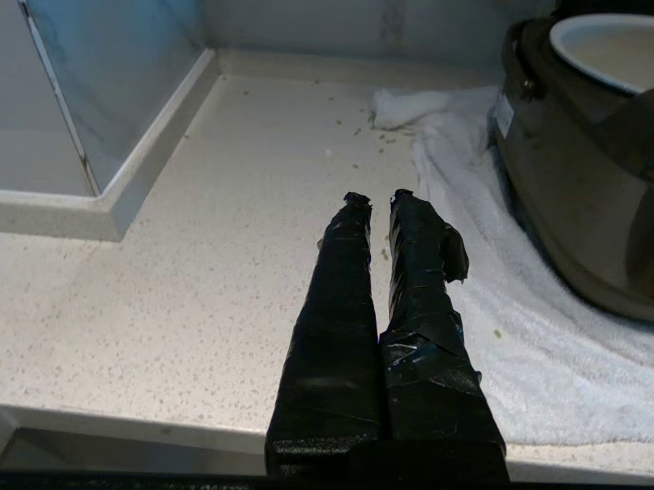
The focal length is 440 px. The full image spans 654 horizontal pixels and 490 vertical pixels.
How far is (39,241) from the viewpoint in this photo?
43.8 centimetres

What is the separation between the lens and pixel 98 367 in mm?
346

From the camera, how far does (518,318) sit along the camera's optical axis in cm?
39.4

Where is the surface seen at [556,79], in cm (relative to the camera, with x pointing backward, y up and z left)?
(-38.0, 14.0, -19.3)

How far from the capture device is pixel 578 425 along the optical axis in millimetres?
325

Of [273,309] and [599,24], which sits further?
[599,24]

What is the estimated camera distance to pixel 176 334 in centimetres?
37.2

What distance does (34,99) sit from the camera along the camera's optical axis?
1.178 feet

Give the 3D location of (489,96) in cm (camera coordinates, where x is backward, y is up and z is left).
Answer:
(-66.4, 21.9, -23.9)

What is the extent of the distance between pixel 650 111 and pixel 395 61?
0.494 meters

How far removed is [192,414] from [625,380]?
0.332 metres

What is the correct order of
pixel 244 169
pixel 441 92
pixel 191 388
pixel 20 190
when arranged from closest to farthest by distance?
pixel 191 388
pixel 20 190
pixel 244 169
pixel 441 92

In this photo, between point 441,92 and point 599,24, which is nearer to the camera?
point 599,24

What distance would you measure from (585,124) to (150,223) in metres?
0.404

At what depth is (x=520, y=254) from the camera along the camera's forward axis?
0.444m

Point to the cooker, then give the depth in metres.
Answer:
(635, 177), 0.304 metres

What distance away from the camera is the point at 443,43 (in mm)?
709

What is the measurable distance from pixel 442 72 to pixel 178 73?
40.6cm
